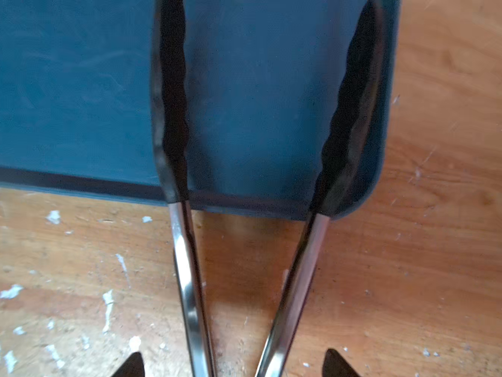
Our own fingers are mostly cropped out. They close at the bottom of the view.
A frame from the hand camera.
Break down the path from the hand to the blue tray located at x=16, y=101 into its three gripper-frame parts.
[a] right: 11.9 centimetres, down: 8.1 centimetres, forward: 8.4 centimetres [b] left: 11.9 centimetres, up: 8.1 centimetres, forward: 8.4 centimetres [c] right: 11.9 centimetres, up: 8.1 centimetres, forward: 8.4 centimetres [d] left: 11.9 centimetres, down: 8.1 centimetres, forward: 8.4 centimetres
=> [b]
